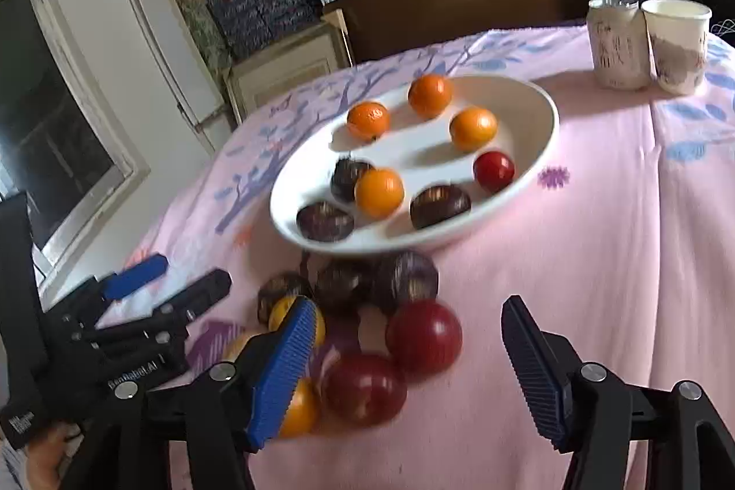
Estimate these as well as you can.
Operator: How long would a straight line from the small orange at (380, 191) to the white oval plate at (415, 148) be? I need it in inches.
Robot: Approximately 4.0 inches
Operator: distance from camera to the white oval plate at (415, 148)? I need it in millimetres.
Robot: Approximately 337 millimetres
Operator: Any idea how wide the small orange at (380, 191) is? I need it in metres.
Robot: Approximately 0.035 metres
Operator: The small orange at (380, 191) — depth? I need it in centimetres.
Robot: Approximately 25.1 centimetres
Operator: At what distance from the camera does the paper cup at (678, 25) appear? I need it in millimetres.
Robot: Approximately 211 millimetres
